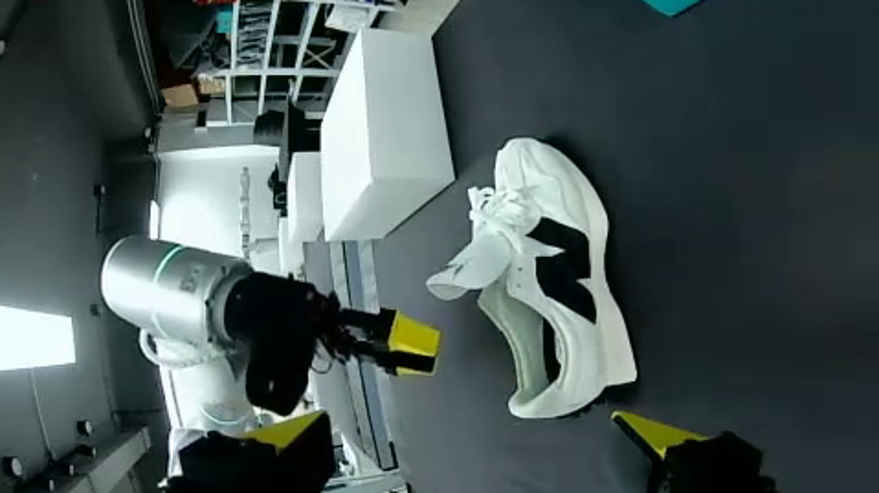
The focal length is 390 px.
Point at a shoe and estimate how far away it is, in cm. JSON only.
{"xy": [531, 259], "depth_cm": 34.0}
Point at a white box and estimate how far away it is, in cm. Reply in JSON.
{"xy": [384, 134], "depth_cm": 53.9}
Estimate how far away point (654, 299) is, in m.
0.324
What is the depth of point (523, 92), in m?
0.442
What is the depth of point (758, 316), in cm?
23.6
